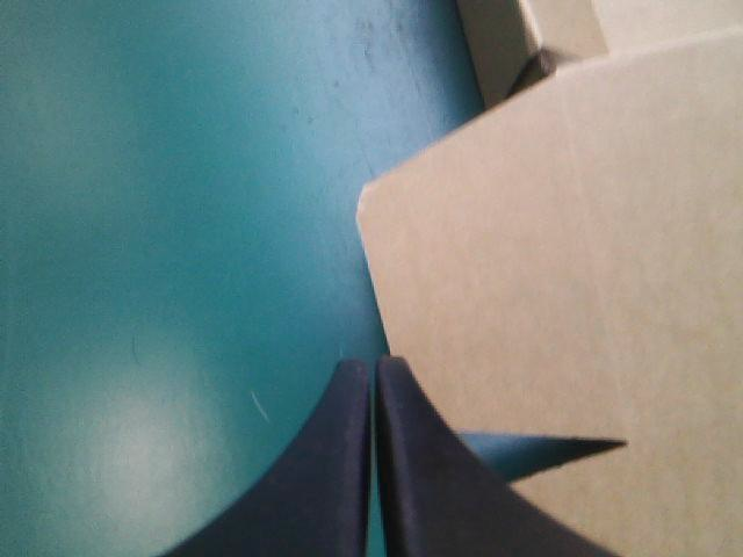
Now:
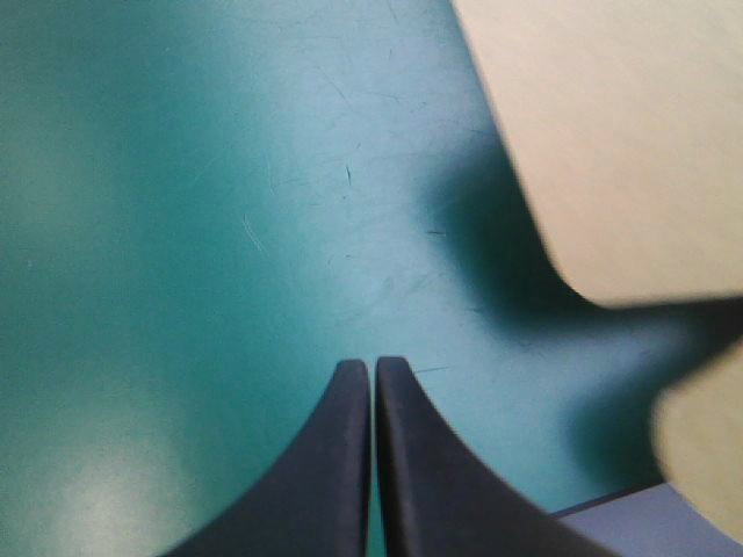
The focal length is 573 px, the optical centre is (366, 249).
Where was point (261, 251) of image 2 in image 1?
[268, 430]
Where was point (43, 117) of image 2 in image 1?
[78, 306]
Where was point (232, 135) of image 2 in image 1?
[242, 320]
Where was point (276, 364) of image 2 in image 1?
hidden
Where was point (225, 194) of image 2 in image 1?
[237, 377]
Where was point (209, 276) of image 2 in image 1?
[225, 453]
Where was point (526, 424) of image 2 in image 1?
out of view
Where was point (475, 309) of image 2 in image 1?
hidden
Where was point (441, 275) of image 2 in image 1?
hidden
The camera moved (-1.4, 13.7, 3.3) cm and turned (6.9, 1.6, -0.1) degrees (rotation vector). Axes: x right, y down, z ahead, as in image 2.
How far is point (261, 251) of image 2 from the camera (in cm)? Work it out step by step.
Same point in image 1: (268, 430)
Lens distortion: small
Without the rotation = (268, 430) rotated by (-6.9, -1.6, 0.1) degrees = (246, 510)
Shift in y = 510 - 251 = 259 px
Pixels from centre = 510 - 249 = 261 px
Depth = (focal length * move down - pixels from centre * move ahead) / shift = (573 * 13.7 - 261 * 3.3) / 259 = (7850.1 - 861.3) / 259 = 6988.8 / 259 = 27.0 cm
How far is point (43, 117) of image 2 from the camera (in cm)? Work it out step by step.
Same point in image 1: (78, 306)
Lens distortion: small
Without the rotation = (78, 306) rotated by (-6.9, -1.6, 0.1) degrees = (52, 378)
Shift in y = 378 - 117 = 261 px
Pixels from centre = 378 - 249 = 129 px
Depth = (focal length * move down - pixels from centre * move ahead) / shift = (573 * 13.7 - 129 * 3.3) / 261 = (7850.1 - 425.7) / 261 = 7424.4 / 261 = 28.4 cm
